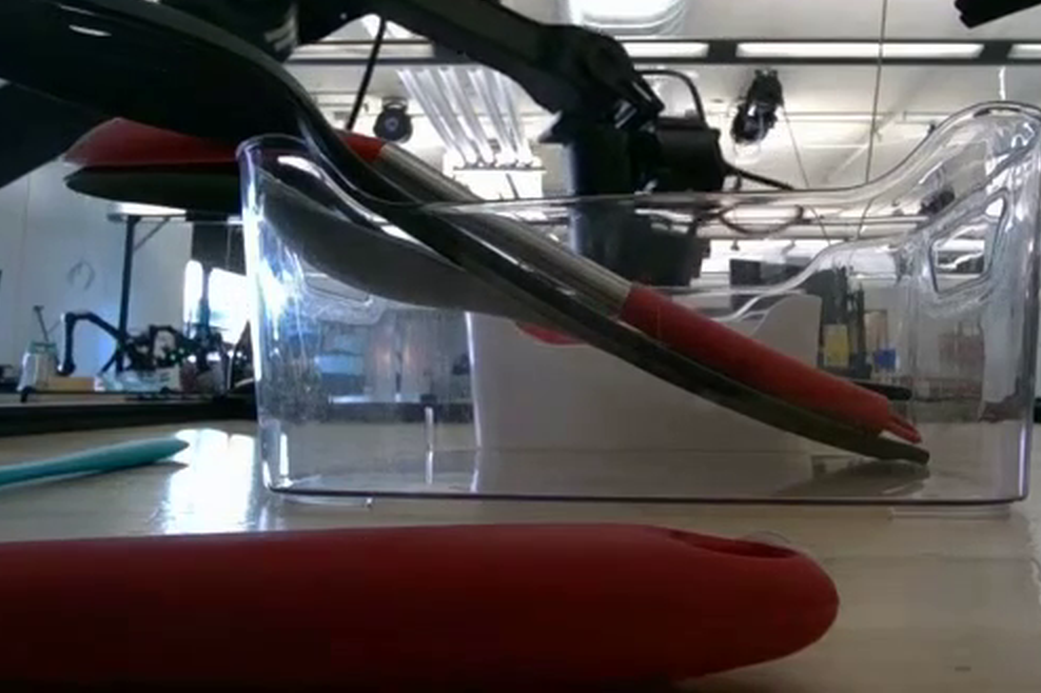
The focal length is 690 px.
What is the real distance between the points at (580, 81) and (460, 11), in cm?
10.2
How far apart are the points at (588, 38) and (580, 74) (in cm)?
3.0
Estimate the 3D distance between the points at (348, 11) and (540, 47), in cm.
14.7
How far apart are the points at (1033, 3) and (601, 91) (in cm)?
29.4
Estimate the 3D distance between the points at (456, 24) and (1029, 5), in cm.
38.8
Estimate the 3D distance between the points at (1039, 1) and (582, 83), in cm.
30.9
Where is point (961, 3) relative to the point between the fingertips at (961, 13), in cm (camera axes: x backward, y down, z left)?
1.1, -0.2, 0.6
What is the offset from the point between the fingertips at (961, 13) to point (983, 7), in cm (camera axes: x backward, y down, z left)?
0.0, -0.4, -1.4
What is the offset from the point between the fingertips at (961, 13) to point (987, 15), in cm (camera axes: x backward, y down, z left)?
0.2, 0.2, -1.5
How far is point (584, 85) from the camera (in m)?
0.54
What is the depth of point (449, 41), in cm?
53.6
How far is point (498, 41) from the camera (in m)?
0.53
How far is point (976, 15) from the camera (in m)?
0.45
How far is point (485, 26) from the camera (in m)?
0.52
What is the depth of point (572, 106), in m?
0.57
